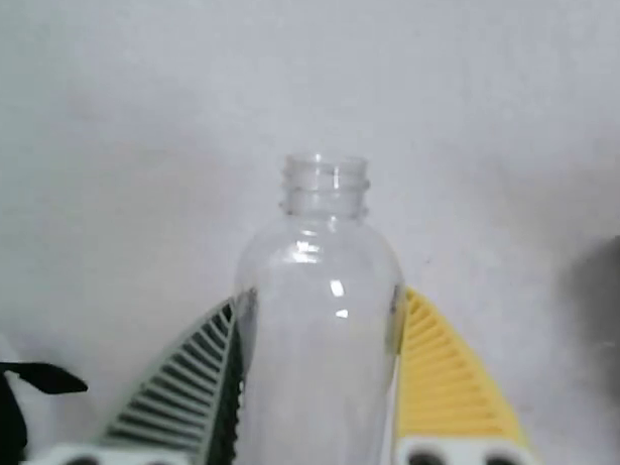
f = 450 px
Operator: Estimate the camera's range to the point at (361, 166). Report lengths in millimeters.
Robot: About 225 mm.
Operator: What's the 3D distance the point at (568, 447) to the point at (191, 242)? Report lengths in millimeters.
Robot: It comes to 214 mm.
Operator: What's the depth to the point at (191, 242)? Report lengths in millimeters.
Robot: The depth is 239 mm.
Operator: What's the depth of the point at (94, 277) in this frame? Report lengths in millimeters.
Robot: The point at (94, 277) sits about 247 mm away.
